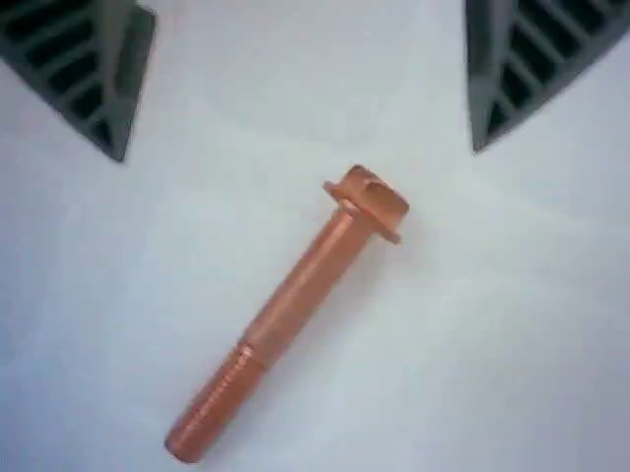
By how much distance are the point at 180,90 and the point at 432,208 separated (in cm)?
14.8

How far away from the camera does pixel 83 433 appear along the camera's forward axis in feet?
0.78

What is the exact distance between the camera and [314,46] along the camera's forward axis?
0.24 meters

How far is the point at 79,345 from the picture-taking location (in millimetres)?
239

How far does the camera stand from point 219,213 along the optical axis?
0.777 ft

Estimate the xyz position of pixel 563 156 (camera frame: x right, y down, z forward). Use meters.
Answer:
(0.129, -0.041, 0.231)

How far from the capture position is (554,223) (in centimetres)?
23.1

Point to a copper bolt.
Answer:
[290, 319]

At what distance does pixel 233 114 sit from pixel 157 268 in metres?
0.09

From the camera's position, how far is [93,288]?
0.24m

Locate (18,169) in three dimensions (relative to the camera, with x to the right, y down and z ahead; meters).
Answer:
(-0.160, -0.036, 0.240)

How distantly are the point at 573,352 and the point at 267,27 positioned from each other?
23.4cm

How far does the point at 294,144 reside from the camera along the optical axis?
0.24 metres

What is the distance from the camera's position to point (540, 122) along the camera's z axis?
0.762 feet

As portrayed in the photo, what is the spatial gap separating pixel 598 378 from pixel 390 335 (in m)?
0.11
